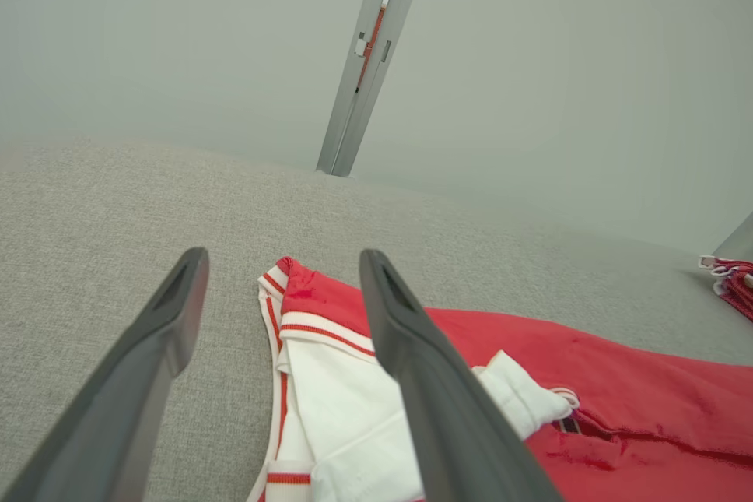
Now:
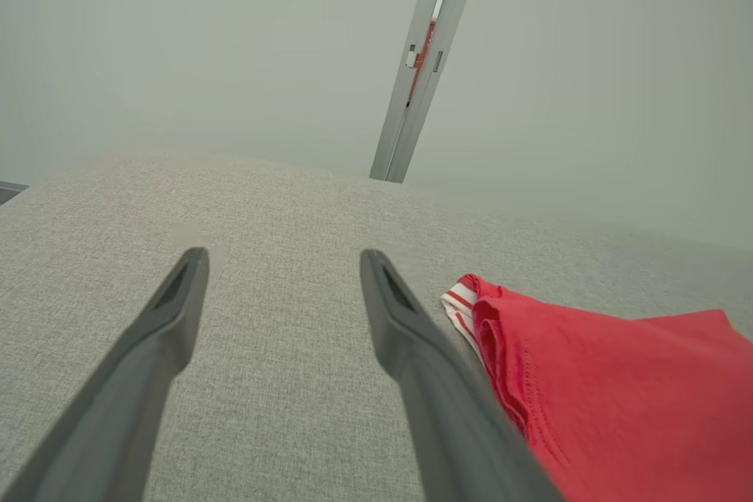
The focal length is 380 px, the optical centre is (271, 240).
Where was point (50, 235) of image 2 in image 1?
out of view
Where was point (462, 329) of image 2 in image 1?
hidden
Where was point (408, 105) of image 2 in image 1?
[355, 95]
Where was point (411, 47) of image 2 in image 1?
[360, 35]
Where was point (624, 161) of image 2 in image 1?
[555, 158]
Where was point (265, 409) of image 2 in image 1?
[186, 452]
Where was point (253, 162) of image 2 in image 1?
[190, 152]
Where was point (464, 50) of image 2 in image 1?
[411, 42]
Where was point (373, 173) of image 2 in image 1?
[320, 165]
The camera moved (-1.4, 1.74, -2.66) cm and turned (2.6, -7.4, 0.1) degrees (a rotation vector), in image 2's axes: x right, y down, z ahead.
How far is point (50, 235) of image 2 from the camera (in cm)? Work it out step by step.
Match in image 1: out of view, so can't triangulate
Depth by eye: about 31.0 cm
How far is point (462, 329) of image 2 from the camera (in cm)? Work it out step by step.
Match in image 1: hidden, so can't triangulate
Depth by eye: about 25.9 cm
